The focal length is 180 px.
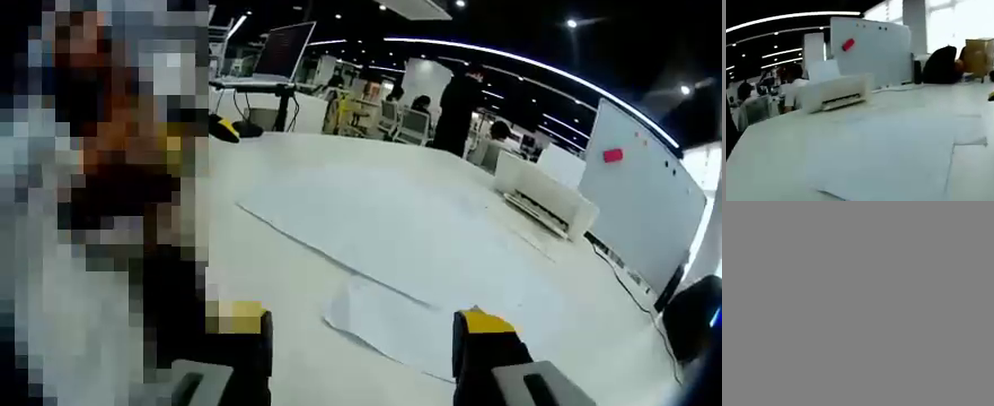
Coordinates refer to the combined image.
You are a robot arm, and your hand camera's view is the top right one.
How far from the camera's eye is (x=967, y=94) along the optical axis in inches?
31.03

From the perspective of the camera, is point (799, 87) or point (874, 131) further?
point (799, 87)

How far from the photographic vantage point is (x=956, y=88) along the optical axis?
1.006 meters

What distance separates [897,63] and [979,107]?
113.5 centimetres

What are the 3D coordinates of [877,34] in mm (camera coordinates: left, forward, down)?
(-118, 1468, -579)

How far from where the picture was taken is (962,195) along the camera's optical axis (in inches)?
6.60

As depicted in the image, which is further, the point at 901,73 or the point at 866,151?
the point at 901,73

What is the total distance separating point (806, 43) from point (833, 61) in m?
4.986

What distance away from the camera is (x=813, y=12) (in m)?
3.858

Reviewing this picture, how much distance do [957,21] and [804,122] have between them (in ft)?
9.060

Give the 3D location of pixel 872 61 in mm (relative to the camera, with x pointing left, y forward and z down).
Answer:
(-95, 1463, -326)

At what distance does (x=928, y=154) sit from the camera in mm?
294

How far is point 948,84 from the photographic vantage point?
4.155 ft

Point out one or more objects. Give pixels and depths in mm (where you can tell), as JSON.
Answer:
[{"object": "dark bag", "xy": [941, 65], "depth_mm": 1402}, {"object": "white printer", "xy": [836, 92], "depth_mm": 964}, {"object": "whiteboard", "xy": [871, 47], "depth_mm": 1444}, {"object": "white table", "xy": [763, 175]}]

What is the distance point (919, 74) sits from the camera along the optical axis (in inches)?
59.69

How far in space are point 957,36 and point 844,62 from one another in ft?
6.849

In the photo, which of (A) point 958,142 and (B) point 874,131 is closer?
(A) point 958,142

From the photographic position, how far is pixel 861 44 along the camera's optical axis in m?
1.389
